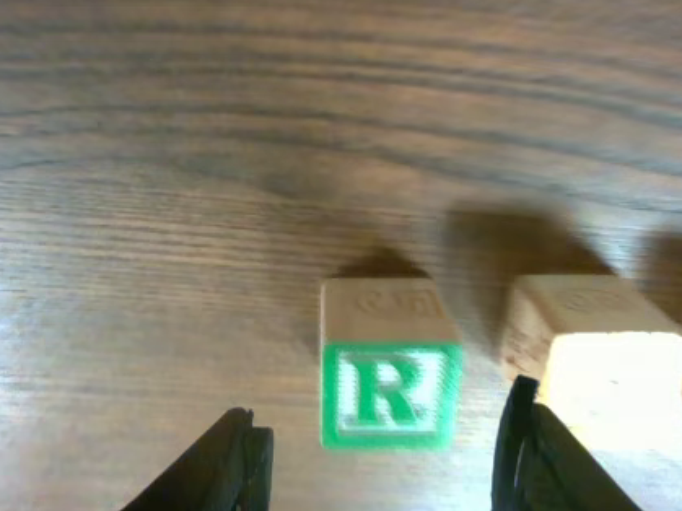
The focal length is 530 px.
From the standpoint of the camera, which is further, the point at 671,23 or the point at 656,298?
the point at 656,298

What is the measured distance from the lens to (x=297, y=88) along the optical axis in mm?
119

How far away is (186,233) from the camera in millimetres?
132

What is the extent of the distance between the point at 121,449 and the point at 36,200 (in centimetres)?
7.9

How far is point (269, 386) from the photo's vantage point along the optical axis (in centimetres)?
15.2

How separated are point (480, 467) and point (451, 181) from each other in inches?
3.81

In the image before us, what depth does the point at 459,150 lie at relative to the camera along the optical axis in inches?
4.95

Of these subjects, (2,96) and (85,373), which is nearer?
(2,96)

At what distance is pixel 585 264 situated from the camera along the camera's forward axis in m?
0.139

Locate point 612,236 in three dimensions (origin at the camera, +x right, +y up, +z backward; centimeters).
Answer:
(7.2, 0.5, -13.7)

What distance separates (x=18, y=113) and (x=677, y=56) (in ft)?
0.495

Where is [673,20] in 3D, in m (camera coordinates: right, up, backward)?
(0.075, 0.053, -0.115)

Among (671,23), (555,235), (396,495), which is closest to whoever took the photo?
(671,23)

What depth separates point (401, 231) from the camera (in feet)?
0.439

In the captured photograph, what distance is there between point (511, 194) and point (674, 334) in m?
0.048

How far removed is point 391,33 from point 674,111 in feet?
0.233

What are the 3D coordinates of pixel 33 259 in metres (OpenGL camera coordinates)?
(-0.077, -0.001, -0.134)

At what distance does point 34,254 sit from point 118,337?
3.0cm

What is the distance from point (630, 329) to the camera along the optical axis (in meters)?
0.116

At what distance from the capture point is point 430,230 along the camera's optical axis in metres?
0.134

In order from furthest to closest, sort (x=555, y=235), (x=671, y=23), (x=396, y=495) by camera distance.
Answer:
(x=396, y=495) > (x=555, y=235) > (x=671, y=23)

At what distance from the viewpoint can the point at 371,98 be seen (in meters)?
0.120

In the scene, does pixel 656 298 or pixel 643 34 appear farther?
pixel 656 298
